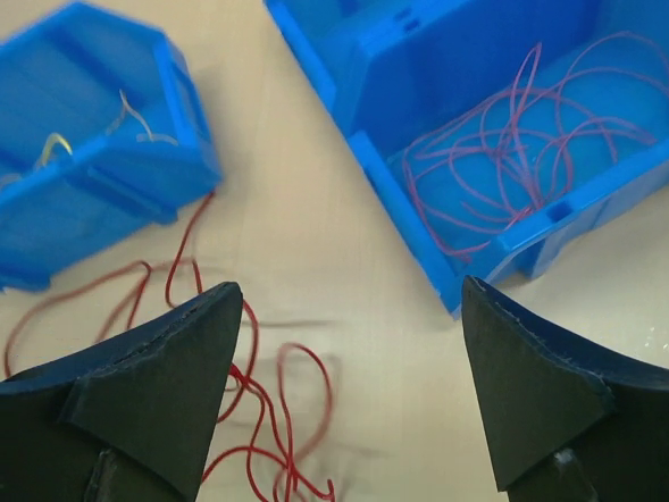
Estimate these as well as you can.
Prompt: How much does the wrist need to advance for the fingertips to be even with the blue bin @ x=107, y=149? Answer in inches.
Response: 5.7 inches

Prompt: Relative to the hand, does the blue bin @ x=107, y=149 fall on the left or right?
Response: left

